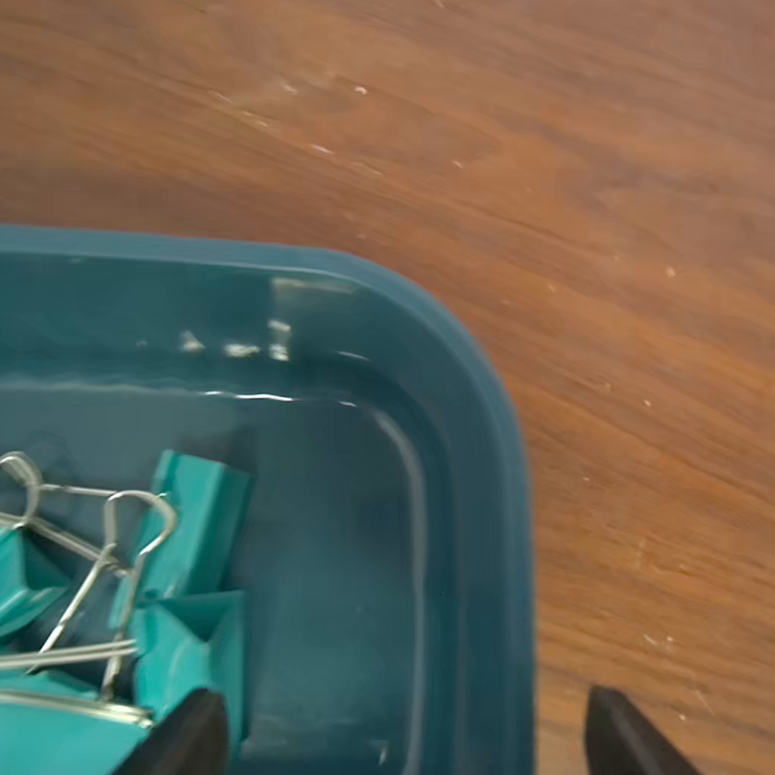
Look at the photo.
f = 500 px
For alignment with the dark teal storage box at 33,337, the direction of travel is left.
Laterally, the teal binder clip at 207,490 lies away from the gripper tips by 5.7cm to the left.
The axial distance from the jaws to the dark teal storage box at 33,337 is 7.5cm.
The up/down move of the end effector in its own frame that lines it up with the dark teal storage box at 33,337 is 4.0cm up.
